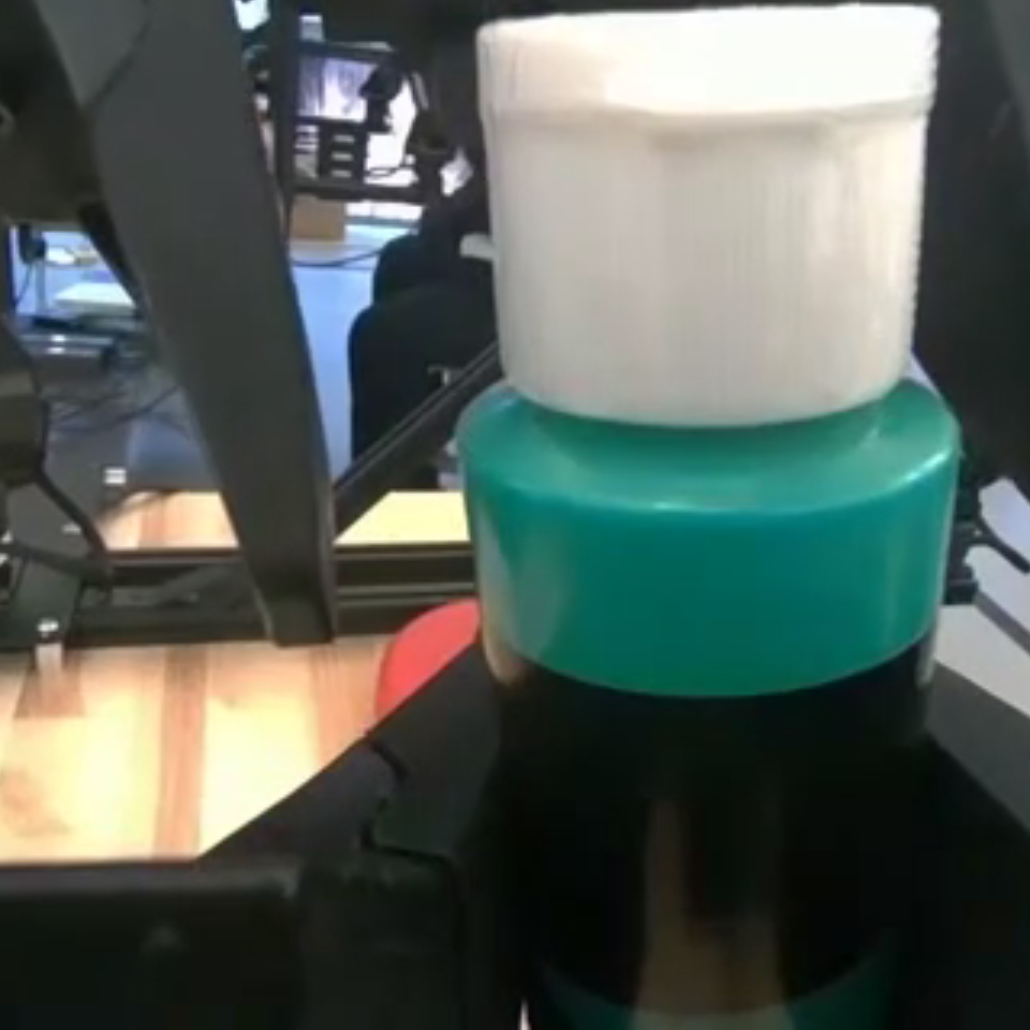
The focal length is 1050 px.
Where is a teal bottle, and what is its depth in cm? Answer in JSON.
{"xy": [706, 568], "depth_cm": 6.2}
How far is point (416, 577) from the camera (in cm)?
63.8
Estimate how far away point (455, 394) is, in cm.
56.6
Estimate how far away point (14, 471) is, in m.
0.517
